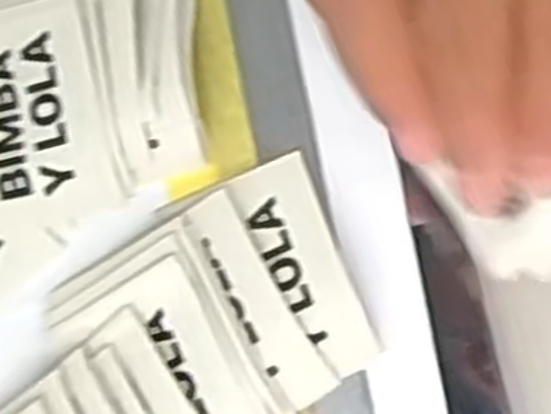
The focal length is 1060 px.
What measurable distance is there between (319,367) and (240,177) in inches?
2.02

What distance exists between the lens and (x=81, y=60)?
0.261 metres

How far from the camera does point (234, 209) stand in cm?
26.6

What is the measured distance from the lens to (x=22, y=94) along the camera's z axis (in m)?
0.265

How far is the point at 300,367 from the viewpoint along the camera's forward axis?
0.255 metres

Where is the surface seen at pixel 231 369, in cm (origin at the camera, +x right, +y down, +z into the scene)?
(-1.0, 3.8, 25.4)

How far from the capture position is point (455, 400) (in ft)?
0.850

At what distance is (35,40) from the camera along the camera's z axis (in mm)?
264

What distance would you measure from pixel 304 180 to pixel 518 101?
0.075 metres

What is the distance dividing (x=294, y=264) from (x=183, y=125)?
4.5 centimetres

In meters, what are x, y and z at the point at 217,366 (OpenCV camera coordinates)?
(-0.014, 0.038, 0.254)

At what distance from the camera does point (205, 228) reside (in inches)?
10.42

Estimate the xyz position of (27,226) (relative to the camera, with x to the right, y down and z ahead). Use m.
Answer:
(-0.063, 0.005, 0.267)

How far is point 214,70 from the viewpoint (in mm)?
277

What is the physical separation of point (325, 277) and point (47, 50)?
0.089 m

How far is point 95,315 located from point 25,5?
80 millimetres

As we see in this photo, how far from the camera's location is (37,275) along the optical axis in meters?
0.271

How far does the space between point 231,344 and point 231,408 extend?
0.049ft
